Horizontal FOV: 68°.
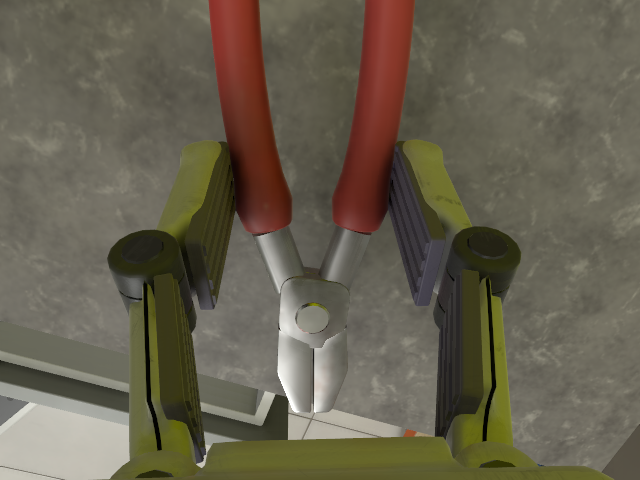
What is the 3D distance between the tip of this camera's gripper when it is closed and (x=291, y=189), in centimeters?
7.9

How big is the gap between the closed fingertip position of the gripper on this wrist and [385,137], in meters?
0.027

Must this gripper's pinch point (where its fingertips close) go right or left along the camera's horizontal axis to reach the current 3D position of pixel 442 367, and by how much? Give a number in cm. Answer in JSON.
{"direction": "right", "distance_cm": 2.8}

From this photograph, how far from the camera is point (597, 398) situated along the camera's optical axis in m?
0.269

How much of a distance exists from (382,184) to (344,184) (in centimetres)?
1.1

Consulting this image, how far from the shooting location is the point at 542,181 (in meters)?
0.218

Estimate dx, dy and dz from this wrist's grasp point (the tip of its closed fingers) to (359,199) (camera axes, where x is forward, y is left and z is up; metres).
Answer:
(0.003, -0.014, 0.001)

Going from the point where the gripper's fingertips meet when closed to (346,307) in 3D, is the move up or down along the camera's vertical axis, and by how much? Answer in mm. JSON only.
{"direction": "down", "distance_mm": 34}

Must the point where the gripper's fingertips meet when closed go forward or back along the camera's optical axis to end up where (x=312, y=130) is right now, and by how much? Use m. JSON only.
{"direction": "forward", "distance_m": 0.068}

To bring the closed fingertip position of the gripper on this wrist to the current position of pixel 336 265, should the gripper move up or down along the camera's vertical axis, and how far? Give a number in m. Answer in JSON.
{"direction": "down", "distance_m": 0.020}

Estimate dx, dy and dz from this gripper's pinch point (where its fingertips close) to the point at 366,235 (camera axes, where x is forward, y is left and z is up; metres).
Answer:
(0.012, -0.017, -0.010)

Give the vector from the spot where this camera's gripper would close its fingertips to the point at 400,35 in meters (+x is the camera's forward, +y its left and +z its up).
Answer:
(-0.011, -0.023, 0.043)

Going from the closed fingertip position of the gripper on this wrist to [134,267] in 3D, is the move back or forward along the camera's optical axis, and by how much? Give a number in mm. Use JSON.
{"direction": "back", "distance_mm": 40}

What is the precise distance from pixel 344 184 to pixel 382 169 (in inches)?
0.47

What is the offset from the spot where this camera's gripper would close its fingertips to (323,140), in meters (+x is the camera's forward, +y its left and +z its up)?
(0.070, -0.004, 0.032)

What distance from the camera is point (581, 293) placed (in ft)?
0.793

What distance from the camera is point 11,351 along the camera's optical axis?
475mm

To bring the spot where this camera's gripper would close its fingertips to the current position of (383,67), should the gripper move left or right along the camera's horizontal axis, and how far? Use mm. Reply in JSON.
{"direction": "right", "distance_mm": 19}

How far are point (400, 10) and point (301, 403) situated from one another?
0.427ft

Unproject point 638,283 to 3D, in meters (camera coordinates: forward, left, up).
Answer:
(0.241, -0.163, -0.022)
